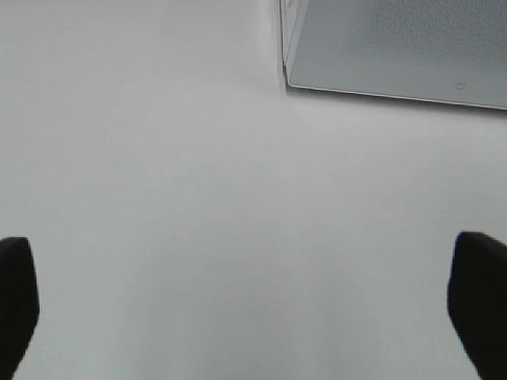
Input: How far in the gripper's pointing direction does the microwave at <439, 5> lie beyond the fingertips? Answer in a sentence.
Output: The along-axis distance from the fingertips to the microwave at <439, 5> works out to 35.7 cm.
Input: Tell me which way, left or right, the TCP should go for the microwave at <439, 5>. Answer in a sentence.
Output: Aligning the TCP with the microwave at <439, 5> requires a shift to the right.
